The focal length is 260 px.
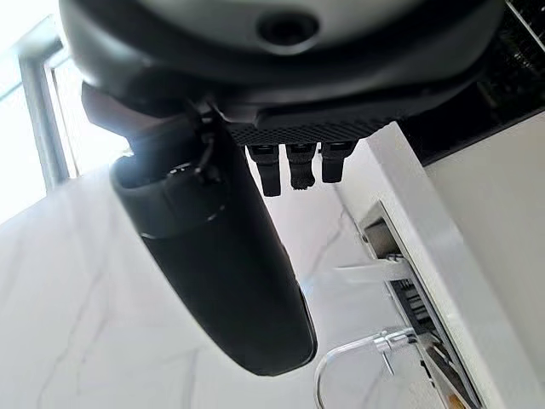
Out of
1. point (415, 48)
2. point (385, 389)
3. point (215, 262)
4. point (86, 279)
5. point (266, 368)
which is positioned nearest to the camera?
point (415, 48)

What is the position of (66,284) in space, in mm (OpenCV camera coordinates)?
(-651, 222, 822)

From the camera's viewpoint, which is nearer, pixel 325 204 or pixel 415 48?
pixel 415 48

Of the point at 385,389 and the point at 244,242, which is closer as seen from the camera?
the point at 244,242

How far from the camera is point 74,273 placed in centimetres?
81.9

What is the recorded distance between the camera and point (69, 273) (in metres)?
0.824

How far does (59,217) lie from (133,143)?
3.453ft

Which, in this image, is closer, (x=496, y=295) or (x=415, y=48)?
(x=415, y=48)

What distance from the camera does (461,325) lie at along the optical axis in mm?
235

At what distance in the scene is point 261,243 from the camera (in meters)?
0.073

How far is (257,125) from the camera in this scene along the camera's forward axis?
0.212 ft

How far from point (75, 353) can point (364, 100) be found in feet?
3.443

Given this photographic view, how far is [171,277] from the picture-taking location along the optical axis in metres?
0.071

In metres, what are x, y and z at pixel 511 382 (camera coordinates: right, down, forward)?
(0.208, 0.146, 0.220)

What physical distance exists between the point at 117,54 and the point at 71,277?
1.007 meters

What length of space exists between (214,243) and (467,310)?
0.863 feet

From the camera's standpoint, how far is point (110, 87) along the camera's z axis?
2.02 inches

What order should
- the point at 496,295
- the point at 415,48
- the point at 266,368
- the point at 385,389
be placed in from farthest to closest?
the point at 385,389 > the point at 496,295 > the point at 266,368 > the point at 415,48

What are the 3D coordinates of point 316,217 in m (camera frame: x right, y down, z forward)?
(0.121, 0.010, 0.697)

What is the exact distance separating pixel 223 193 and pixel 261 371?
0.073 m

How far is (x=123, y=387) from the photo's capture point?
2.364 ft

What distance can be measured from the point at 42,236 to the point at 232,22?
3.711ft

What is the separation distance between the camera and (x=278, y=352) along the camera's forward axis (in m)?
0.091
